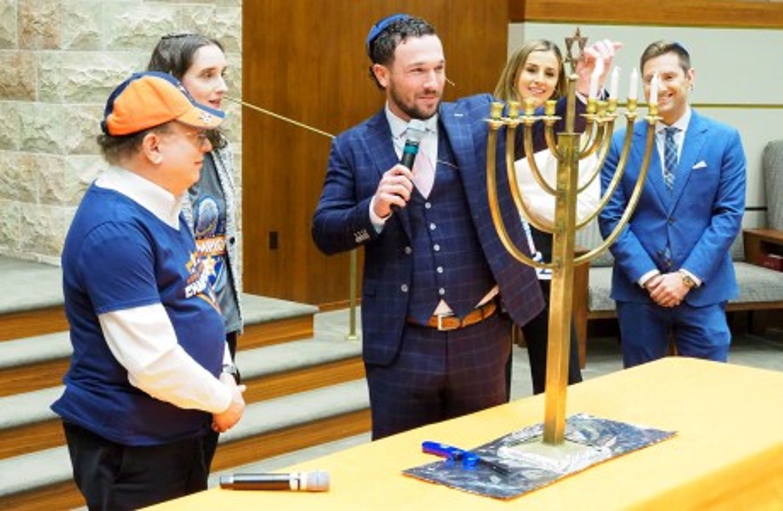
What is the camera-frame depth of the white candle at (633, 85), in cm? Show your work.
Opposite edges: (635, 68), (632, 99)
True span across the view ≈ 5.4 cm
Apparent span = sqrt((635 - 632)^2 + (99 - 68)^2) = 31 px
Focal length ≈ 1310 px
Depth = focal length * true span / apparent span = 1310 * 5.4 / 31 = 228.2 cm
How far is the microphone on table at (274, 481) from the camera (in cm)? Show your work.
Opposite edges: (219, 481), (329, 481)
True span across the view ≈ 18.1 cm
Apparent span = 329 - 219 = 110 px
Depth = focal length * true span / apparent span = 1310 * 18.1 / 110 = 215.6 cm
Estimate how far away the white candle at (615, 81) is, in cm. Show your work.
Opposite edges: (616, 66), (613, 99)
True span across the view ≈ 5.9 cm
Apparent span = sqrt((616 - 613)^2 + (99 - 66)^2) = 33 px
Depth = focal length * true span / apparent span = 1310 * 5.9 / 33 = 234.2 cm
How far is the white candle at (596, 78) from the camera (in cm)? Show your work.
Opposite edges: (598, 56), (594, 99)
True span across the view ≈ 8.0 cm
Apparent span = sqrt((598 - 594)^2 + (99 - 56)^2) = 43 px
Depth = focal length * true span / apparent span = 1310 * 8.0 / 43 = 243.7 cm
